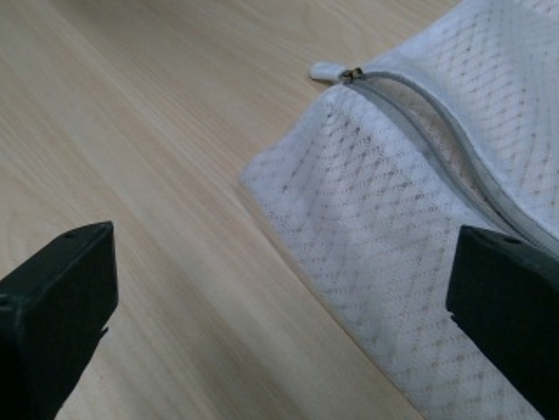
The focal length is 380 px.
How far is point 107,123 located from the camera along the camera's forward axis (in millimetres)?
168

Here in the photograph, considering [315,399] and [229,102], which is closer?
[315,399]

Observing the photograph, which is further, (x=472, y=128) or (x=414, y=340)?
(x=472, y=128)

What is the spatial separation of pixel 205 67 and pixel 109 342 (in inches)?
5.26

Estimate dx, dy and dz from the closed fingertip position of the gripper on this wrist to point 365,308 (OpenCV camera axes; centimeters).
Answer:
(3.0, 2.6, 1.5)

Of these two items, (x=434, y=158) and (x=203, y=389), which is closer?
(x=203, y=389)

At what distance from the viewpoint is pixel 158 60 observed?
0.189 meters

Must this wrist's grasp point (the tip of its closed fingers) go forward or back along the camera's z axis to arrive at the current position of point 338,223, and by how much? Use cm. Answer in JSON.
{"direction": "forward", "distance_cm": 2.9}

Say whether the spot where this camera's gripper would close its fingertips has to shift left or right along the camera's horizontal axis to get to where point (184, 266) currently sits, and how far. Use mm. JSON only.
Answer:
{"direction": "left", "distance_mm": 33}

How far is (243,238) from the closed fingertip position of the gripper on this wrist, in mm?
31

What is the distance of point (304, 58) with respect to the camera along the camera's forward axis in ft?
0.620

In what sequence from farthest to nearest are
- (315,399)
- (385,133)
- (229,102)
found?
(229,102) > (385,133) > (315,399)

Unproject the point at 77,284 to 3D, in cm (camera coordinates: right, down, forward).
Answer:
(-3.4, 1.3, 6.1)

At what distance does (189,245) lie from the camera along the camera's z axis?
0.456 feet

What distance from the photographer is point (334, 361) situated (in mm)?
121

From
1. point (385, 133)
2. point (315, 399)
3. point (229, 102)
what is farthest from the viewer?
point (229, 102)

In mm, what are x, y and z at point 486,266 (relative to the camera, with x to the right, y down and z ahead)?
(42, 12, 82)

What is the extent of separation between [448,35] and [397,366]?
0.157 metres

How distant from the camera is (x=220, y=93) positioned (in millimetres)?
177

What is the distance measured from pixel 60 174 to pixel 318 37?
14.2cm

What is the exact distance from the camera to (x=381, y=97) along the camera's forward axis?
0.156 meters

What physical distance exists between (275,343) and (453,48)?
6.31 inches

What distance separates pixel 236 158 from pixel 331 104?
0.156ft

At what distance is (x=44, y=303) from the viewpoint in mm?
52

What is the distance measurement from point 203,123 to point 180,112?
0.043 ft

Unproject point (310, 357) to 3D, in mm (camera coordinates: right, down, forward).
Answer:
(9, 47, 121)

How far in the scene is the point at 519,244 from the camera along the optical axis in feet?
0.270
